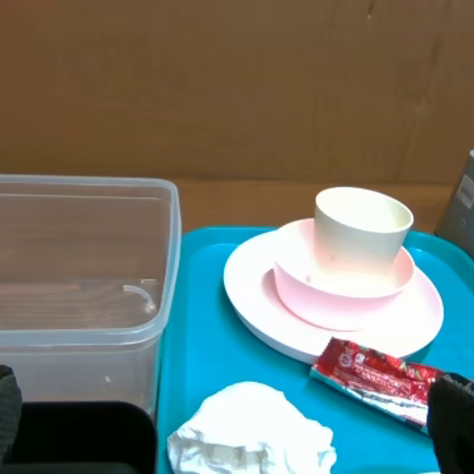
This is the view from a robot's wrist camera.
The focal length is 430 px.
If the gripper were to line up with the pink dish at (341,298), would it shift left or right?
right
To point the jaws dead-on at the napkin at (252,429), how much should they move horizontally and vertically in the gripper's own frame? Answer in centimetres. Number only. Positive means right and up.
[+1.3, -11.2]
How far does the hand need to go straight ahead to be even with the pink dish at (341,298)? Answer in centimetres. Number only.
19.5
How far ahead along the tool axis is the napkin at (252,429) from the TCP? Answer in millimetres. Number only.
82
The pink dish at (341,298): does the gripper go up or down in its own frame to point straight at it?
down
